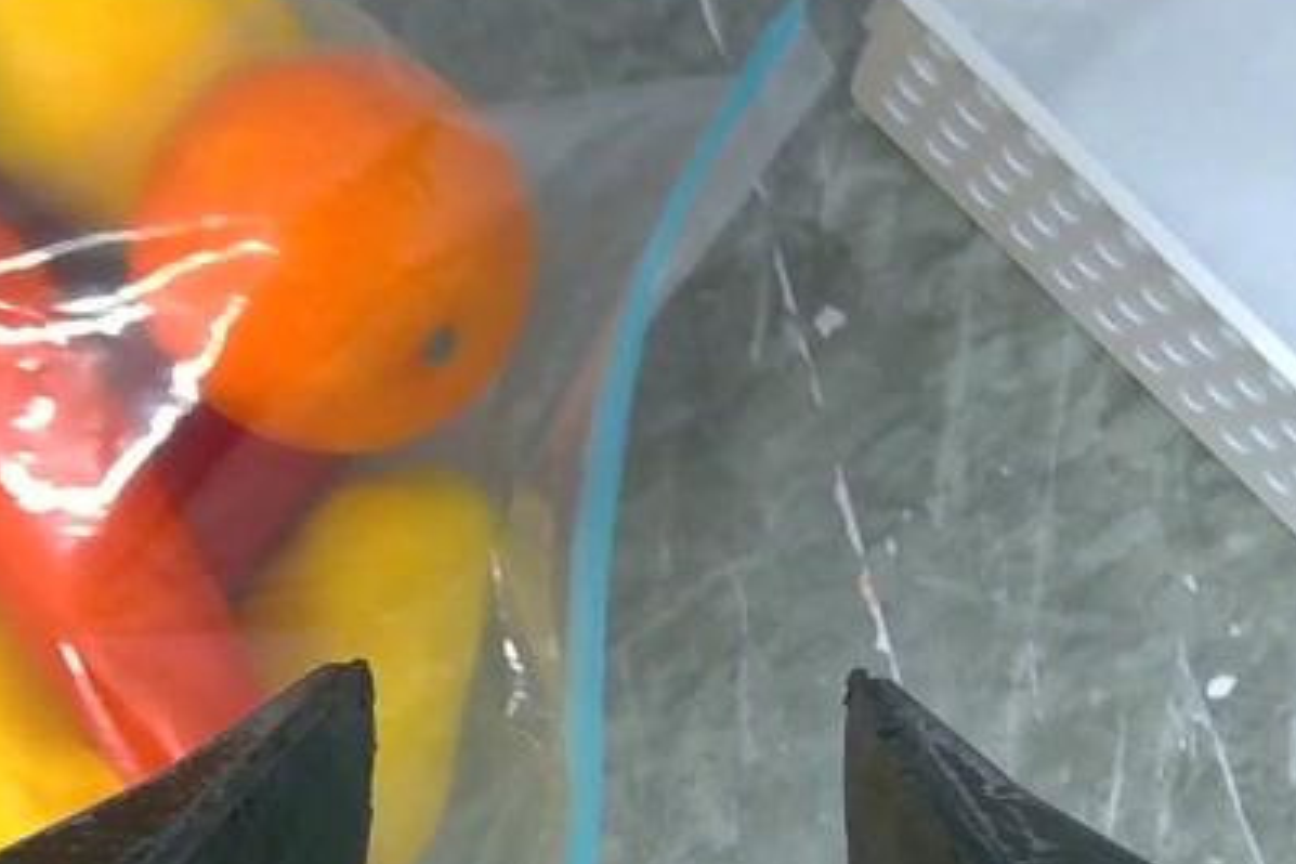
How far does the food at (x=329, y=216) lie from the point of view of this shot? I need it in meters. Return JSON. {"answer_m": 0.247}
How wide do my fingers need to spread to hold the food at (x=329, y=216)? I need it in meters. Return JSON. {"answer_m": 0.072}
